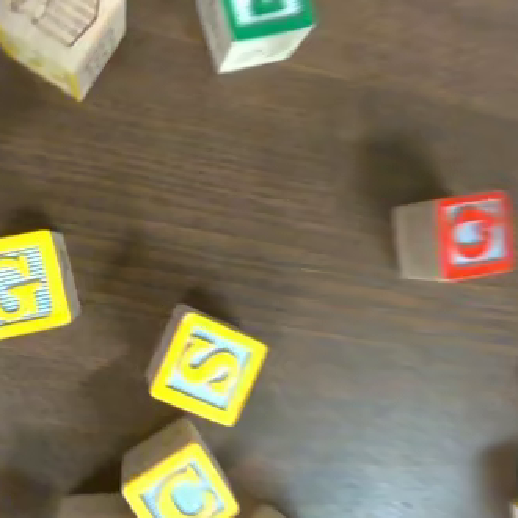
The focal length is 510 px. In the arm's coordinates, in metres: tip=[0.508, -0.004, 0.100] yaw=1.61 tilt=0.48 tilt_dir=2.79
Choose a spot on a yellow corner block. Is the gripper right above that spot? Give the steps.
Yellow corner block: pixel (211, 358)
Going straight down, the gripper lands at: (190, 381)
Offset right in the picture ≈ 0.006 m
Offset up in the picture ≈ 0.008 m
Picture right, in the arm's axes = (cos(yaw), sin(yaw)) = (cos(1.61), sin(1.61)) = (-0.039, 0.999)
Picture up, in the arm's axes = (-sin(yaw), cos(yaw)) = (-0.999, -0.039)
Move = offset right × picture right + offset up × picture up = 0.006 × (-0.039, 0.999) + 0.008 × (-0.999, -0.039) = (-0.008, 0.006) m
Goal = tip + move = (0.508, -0.004) + (-0.008, 0.006) = (0.500, 0.002) m
Length of the move = √((-0.008)² + 0.006²) = 0.010 m
Lined up (within 0.02 m)? 0.010 < 0.02, so yes
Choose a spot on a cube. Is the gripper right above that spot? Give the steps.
Cube: pixel (11, 269)
Going straight down, the gripper lands at: (190, 381)
Offset right in the picture ≈ -0.056 m
Offset up in the picture ≈ 0.036 m
Picture right, in the arm's axes = (cos(yaw), sin(yaw)) = (cos(1.61), sin(1.61)) = (-0.039, 0.999)
Picture up, in the arm's axes = (-sin(yaw), cos(yaw)) = (-0.999, -0.039)
Move = offset right × picture right + offset up × picture up = -0.056 × (-0.039, 0.999) + 0.036 × (-0.999, -0.039) = (-0.034, -0.057) m
Goal = tip + move = (0.508, -0.004) + (-0.034, -0.057) = (0.474, -0.061) m
Length of the move = √((-0.034)² + (-0.057)²) = 0.066 m
Lined up (within 0.02 m)? 0.066 ≥ 0.02, so no
